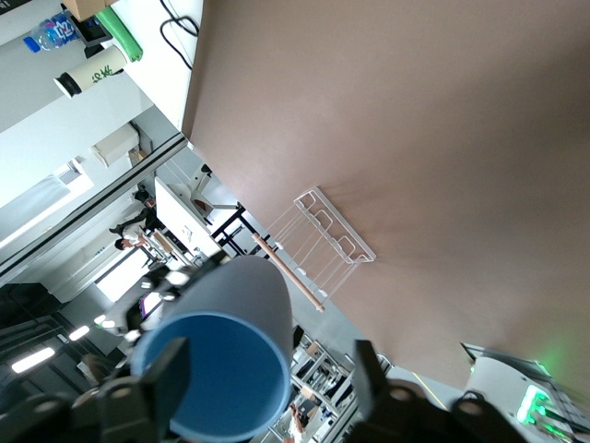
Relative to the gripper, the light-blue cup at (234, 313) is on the left.
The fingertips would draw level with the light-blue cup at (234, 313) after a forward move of 1.5 cm.
